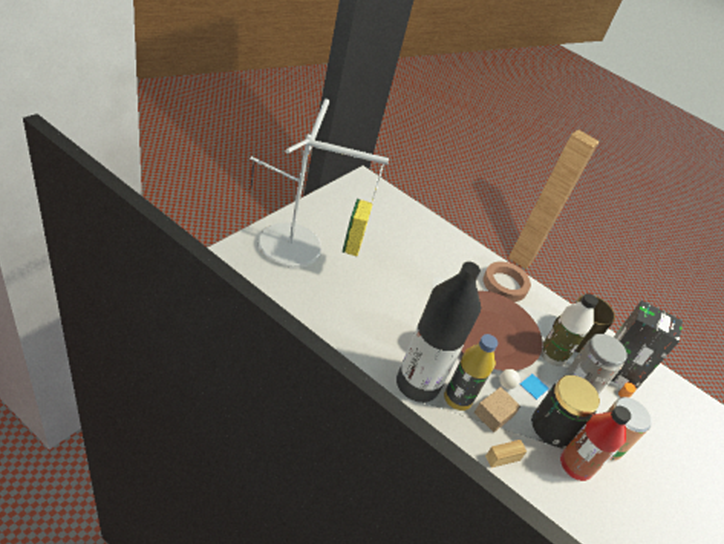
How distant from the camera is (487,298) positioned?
4.460 feet

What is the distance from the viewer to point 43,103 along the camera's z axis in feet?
4.00

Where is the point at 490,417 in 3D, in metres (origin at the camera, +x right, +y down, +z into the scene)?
(0.238, 0.268, 1.112)

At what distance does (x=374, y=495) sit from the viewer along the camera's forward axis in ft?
2.35

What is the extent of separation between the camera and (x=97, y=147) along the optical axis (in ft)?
4.52

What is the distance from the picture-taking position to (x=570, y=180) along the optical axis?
8.579ft

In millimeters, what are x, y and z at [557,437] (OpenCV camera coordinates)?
(361, 304, 1099)

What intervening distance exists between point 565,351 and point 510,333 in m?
0.12

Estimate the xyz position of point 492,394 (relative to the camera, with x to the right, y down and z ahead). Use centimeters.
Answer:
(24.7, 23.1, 113.8)

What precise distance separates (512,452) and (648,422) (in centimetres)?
25.7

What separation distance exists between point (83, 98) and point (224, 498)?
837 mm

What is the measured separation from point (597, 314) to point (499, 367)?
0.29 meters

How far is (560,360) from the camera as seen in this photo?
126.1 cm

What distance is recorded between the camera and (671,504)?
1.08m

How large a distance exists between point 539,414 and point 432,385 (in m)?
0.21

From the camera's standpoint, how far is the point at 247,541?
105.0cm

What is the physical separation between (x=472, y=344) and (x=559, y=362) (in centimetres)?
19.1

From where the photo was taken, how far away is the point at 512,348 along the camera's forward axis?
1277 millimetres
